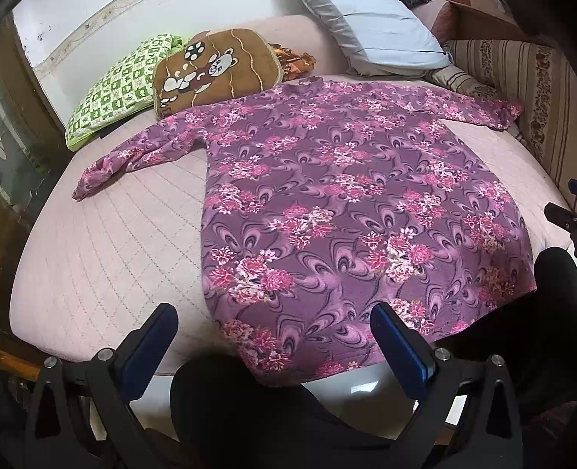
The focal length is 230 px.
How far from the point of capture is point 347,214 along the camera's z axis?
0.794 feet

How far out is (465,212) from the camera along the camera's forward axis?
9.05 inches

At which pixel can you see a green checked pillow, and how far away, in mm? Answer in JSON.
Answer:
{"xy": [115, 92], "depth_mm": 463}

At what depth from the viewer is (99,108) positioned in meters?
0.467

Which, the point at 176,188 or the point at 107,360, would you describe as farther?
the point at 176,188

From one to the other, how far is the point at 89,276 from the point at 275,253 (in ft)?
0.894

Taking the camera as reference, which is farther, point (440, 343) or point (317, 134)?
point (317, 134)

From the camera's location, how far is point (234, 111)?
1.304 feet

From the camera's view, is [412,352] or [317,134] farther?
[317,134]

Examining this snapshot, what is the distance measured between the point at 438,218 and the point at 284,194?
0.612 ft

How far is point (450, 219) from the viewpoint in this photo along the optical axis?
227 millimetres

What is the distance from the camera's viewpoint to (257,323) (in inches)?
7.28

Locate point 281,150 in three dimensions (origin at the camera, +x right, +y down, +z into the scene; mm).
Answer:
(-9, -125, 329)

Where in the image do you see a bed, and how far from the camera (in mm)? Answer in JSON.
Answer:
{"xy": [108, 232], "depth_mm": 280}

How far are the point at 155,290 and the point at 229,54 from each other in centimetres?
59.4

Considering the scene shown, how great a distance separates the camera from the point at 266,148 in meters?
0.336

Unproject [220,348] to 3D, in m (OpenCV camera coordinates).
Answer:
(-0.060, 0.102, 0.183)

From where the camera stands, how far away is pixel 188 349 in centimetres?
18.3

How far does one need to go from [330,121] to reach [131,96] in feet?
1.933
